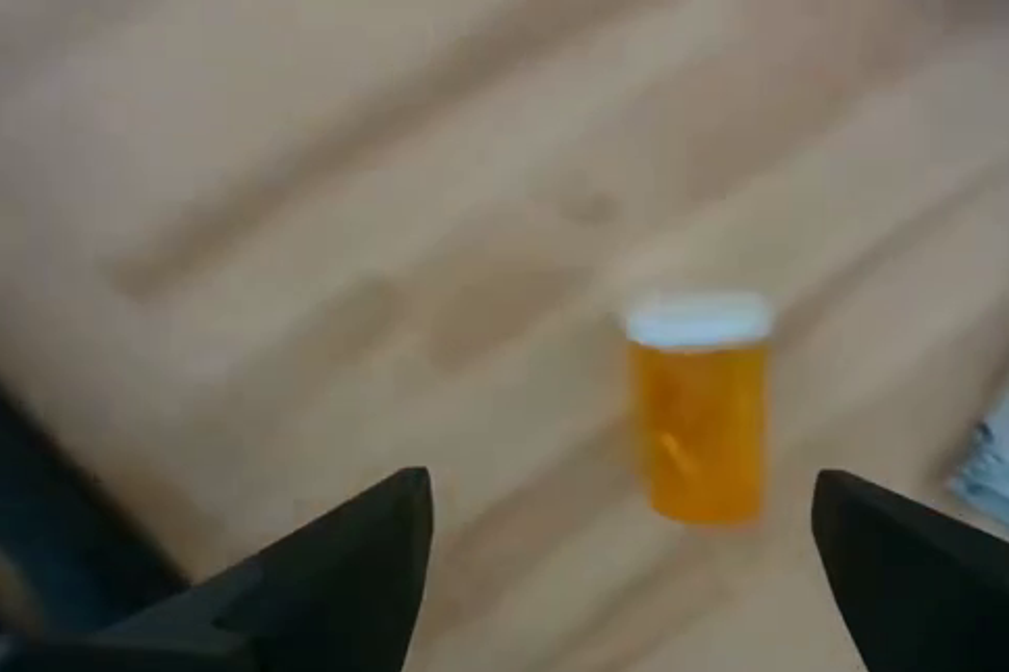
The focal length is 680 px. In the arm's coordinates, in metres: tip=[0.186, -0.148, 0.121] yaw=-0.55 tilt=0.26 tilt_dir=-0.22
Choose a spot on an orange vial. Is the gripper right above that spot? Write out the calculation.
Orange vial: pixel (697, 406)
Spot straight below the gripper: (507, 345)
Error right in the picture ≈ 0.061 m
Error up in the picture ≈ -0.021 m
Picture right, in the arm's axes = (cos(yaw), sin(yaw)) = (cos(-0.55), sin(-0.55)) = (0.853, -0.523)
Picture up, in the arm's axes = (-sin(yaw), cos(yaw)) = (0.523, 0.853)
Move = error right * picture right + error up * picture up = 0.061 * (0.853, -0.523) + (-0.021) * (0.523, 0.853) = (0.041, -0.050) m
Target = tip + move = (0.186, -0.148) + (0.041, -0.050) = (0.227, -0.198) m
Length of the move = sqrt(0.041^2 + (-0.050)^2) = 0.065 m
Lined up (within 0.02 m)? 0.065 >= 0.02, so no
